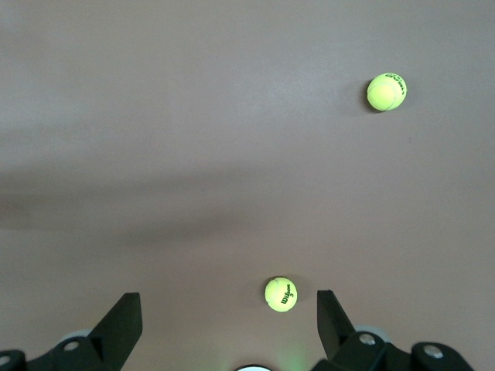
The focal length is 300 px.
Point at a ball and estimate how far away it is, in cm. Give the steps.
Position in the image: (387, 89)
Edges: (387, 73), (387, 110)
Span in pixels = 110 - 73 = 37 px
Real span ≈ 6.5 cm
Distance = focal length * real span / span in pixels = 300 * 6.5 / 37 = 52.7 cm
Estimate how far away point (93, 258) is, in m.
0.66
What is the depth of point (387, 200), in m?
0.63
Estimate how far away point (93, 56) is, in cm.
57.3
